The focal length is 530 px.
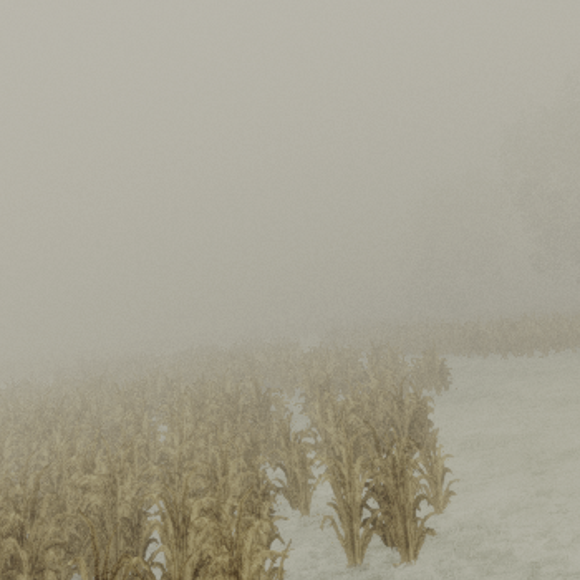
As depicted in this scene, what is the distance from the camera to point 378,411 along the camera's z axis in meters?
13.4

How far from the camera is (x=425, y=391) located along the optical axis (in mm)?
21544

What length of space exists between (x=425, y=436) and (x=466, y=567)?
15.3 feet

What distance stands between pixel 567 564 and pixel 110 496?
269 inches

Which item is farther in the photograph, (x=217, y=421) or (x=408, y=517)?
(x=217, y=421)

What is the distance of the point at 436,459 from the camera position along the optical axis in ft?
32.9

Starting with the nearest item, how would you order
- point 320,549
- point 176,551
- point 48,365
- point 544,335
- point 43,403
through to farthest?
point 176,551
point 320,549
point 43,403
point 544,335
point 48,365

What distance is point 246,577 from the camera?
600cm

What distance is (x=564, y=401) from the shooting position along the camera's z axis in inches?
683

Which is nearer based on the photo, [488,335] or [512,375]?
[512,375]

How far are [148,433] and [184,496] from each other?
18.8ft

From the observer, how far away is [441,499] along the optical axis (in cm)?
1001

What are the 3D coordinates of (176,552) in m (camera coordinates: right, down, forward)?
(-1.29, 2.94, 6.79)

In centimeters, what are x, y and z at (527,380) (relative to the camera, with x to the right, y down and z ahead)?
(944, 340, 2147)

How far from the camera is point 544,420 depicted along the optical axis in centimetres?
1559

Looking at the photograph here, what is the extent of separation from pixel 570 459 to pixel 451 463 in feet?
8.44

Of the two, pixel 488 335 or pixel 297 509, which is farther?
pixel 488 335

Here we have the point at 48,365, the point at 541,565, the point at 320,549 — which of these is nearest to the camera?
the point at 541,565

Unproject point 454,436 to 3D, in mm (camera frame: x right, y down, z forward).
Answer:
(4500, 3821, 15057)
